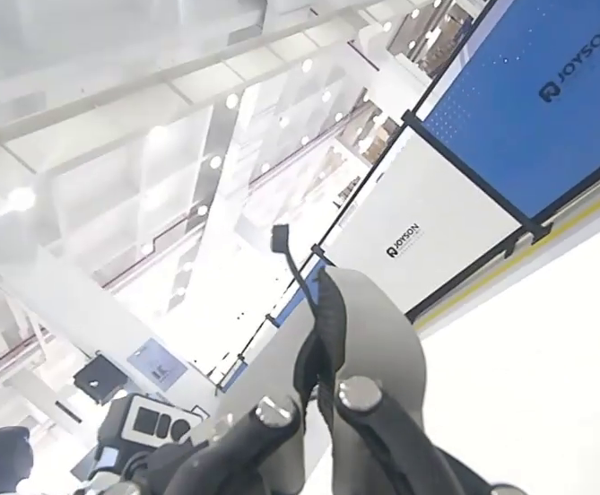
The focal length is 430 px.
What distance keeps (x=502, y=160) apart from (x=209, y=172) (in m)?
6.525

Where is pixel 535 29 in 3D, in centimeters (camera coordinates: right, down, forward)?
(109.8, -97.9, 194.7)

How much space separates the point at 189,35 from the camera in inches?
279.23

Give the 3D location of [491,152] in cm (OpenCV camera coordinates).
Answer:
(108.1, -50.4, 227.5)

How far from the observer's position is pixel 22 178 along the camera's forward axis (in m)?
5.448

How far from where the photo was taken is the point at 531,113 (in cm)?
209.1

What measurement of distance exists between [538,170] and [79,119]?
5986 millimetres

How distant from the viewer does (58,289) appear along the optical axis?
537.4cm

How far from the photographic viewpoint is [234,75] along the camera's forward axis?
23.962ft

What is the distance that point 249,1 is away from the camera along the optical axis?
7.650m

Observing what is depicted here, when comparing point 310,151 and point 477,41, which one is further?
point 310,151

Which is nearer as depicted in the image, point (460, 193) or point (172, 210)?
point (460, 193)

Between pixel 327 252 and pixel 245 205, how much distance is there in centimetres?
511.4

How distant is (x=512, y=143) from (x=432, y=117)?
45.5 centimetres

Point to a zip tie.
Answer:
[281,238]

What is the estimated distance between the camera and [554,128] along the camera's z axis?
2.064m

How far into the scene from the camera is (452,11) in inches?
360.74

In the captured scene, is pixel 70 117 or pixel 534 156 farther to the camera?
pixel 70 117
